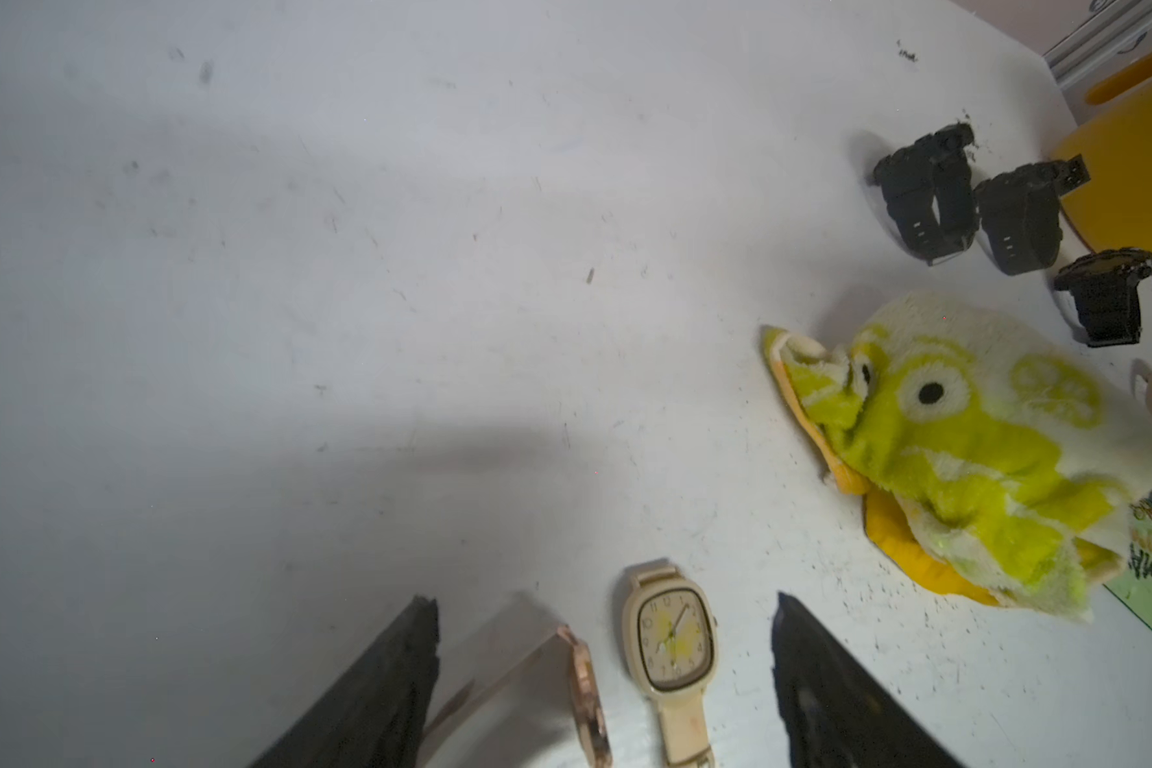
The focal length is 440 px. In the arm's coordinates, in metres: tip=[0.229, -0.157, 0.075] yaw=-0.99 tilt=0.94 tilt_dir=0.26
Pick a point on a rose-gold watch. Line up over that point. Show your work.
Rose-gold watch: pixel (582, 697)
Where the gripper would land: (529, 602)
Error right in the image ≈ 0.009 m
Error up in the image ≈ -0.021 m
Image right, in the arm's axes = (cos(yaw), sin(yaw)) = (cos(-0.99), sin(-0.99)) = (0.549, -0.836)
Image up, in the arm's axes = (-sin(yaw), cos(yaw)) = (0.836, 0.549)
Move = error right * image right + error up * image up = 0.009 * (0.549, -0.836) + (-0.021) * (0.836, 0.549) = (-0.013, -0.019) m
Target = tip + move = (0.229, -0.157) + (-0.013, -0.019) = (0.216, -0.176) m
Length of the move = sqrt((-0.013)^2 + (-0.019)^2) = 0.023 m
Lined up to begin with (within 0.02 m)? 0.023 >= 0.02, so no
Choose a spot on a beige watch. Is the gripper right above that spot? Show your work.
Beige watch: pixel (670, 647)
Where the gripper would land: (529, 602)
Error right in the image ≈ 0.048 m
Error up in the image ≈ -0.015 m
Image right, in the arm's axes = (cos(yaw), sin(yaw)) = (cos(-0.99), sin(-0.99)) = (0.549, -0.836)
Image up, in the arm's axes = (-sin(yaw), cos(yaw)) = (0.836, 0.549)
Move = error right * image right + error up * image up = 0.048 * (0.549, -0.836) + (-0.015) * (0.836, 0.549) = (0.014, -0.048) m
Target = tip + move = (0.229, -0.157) + (0.014, -0.048) = (0.243, -0.205) m
Length of the move = sqrt(0.014^2 + (-0.048)^2) = 0.050 m
Lined up (within 0.02 m)? 0.050 >= 0.02, so no
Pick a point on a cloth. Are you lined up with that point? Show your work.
Cloth: pixel (977, 475)
Where the gripper would land: (529, 602)
Error right in the image ≈ 0.151 m
Error up in the image ≈ 0.039 m
Image right, in the arm's axes = (cos(yaw), sin(yaw)) = (cos(-0.99), sin(-0.99)) = (0.549, -0.836)
Image up, in the arm's axes = (-sin(yaw), cos(yaw)) = (0.836, 0.549)
Move = error right * image right + error up * image up = 0.151 * (0.549, -0.836) + 0.039 * (0.836, 0.549) = (0.116, -0.105) m
Target = tip + move = (0.229, -0.157) + (0.116, -0.105) = (0.345, -0.262) m
Length of the move = sqrt(0.116^2 + (-0.105)^2) = 0.156 m
Lined up (within 0.02 m)? 0.156 >= 0.02, so no
